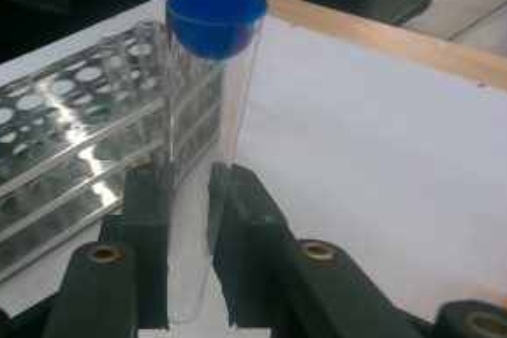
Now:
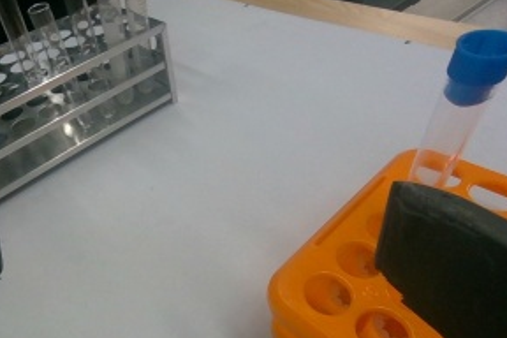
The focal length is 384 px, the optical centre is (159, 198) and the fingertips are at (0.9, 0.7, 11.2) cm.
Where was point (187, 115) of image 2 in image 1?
[249, 156]
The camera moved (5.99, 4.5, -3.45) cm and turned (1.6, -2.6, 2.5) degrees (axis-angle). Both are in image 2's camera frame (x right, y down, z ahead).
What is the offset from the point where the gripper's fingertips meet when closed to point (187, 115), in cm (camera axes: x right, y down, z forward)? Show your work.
Match in image 1: (249, 156)
Lens distortion: small
Corrected for the turn = (249, 156) rotated by (-1.6, 2.6, -2.5) degrees = (266, 162)
Disparity in x = 266 - 187 = 79 px
Pixels from centre = 266 - 159 = 107 px
Depth = (focal length * move right - pixels from centre * move ahead) / disparity = (384 * 5.99 - 107 * (-3.45)) / 79 = (2300.16 - (-369.15)) / 79 = 2669.31 / 79 = 33.8 cm
Right of the camera = (x - centre x) * depth / focal length = (187 - 159) * 33.8 / 384 = 2.5 cm
Down from the camera = (y - centre y) * depth / focal length = (115 - 198) * 33.8 / 384 = -7.3 cm
From the fingertips = (right, down, depth) - fingertips = (2.5, -7.3, 33.8) - (0.9, 0.7, 11.2) = (1.6, -8.0, 22.6) cm
Would the fingertips close on that exact spot? no
